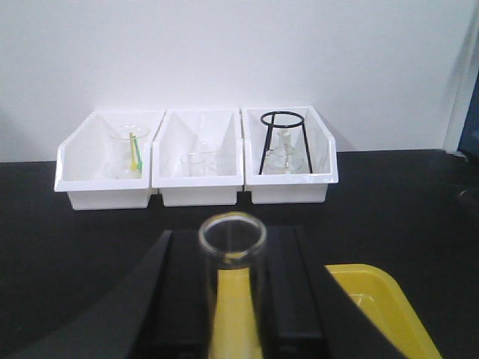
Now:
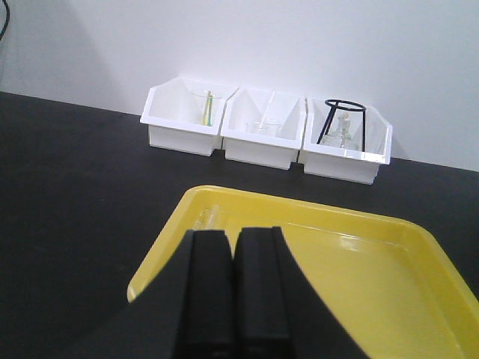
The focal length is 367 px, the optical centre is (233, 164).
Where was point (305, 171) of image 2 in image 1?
[254, 202]
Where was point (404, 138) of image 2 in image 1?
[348, 131]
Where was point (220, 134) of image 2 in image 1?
[152, 185]
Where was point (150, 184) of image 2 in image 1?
[79, 277]
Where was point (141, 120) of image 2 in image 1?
[56, 188]
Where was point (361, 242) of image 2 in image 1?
hidden
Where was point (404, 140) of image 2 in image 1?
[349, 133]
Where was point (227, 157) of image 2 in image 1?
[166, 204]
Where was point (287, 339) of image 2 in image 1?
on the gripper
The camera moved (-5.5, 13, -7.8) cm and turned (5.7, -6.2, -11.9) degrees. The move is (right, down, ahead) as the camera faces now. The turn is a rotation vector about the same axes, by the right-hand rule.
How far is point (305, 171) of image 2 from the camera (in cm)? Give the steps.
In image 1: (254, 202)
Lens distortion: small
Without the rotation = (254, 202) rotated by (-5.7, 6.2, 11.9) degrees = (282, 248)
Parallax in y = 248 − 171 = 77 px
Pixels from centre = 248 − 164 = 84 px
Depth = (focal length × move down − pixels from centre × move ahead) / parallax = (367 × 13 − 84 × (-7.8)) / 77 = (4771 − (-655.2)) / 77 = 5426.2 / 77 = 70.5 cm
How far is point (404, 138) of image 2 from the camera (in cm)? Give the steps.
In image 1: (348, 131)
Lens distortion: small
Without the rotation = (348, 131) rotated by (-5.7, 6.2, 11.9) degrees = (394, 196)
Parallax in y = 196 − 138 = 58 px
Pixels from centre = 196 − 164 = 32 px
Depth = (focal length × move down − pixels from centre × move ahead) / parallax = (367 × 13 − 32 × (-7.8)) / 58 = (4771 − (-249.6)) / 58 = 5020.6 / 58 = 86.6 cm
